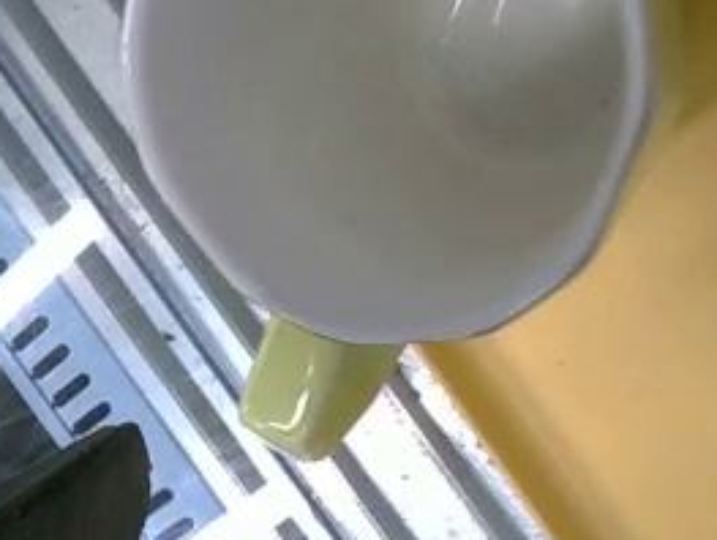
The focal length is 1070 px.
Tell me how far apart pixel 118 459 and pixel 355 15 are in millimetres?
97

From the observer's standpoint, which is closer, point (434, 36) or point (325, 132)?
point (325, 132)

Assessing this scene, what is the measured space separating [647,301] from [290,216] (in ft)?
0.391

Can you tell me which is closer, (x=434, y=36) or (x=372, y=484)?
(x=434, y=36)

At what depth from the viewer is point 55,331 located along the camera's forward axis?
0.338 meters

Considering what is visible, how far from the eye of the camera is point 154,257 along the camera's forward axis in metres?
0.318

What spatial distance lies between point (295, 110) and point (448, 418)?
132 millimetres

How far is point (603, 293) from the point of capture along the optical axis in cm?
26.4

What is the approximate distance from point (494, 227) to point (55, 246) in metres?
0.190

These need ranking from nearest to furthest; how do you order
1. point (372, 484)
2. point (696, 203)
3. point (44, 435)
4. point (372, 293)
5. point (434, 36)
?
1. point (372, 293)
2. point (434, 36)
3. point (696, 203)
4. point (372, 484)
5. point (44, 435)

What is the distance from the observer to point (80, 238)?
1.072 ft

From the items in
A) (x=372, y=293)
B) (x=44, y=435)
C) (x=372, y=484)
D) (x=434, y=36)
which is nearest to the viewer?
(x=372, y=293)

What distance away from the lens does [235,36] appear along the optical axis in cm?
17.6

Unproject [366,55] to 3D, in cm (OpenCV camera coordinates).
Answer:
(0.2, -4.0, 20.2)

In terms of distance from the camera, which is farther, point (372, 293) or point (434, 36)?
point (434, 36)

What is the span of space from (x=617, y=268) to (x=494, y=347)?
39mm

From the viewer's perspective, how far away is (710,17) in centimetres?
24.0

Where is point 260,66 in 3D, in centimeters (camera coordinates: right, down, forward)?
(-1.6, -3.3, 18.0)

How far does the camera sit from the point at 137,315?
32.4 centimetres

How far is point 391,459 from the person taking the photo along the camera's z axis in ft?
0.988

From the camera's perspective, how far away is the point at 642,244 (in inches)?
10.12

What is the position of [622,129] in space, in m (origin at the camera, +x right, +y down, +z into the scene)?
(0.036, -0.019, 0.145)

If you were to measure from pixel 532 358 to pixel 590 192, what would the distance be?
0.419 ft
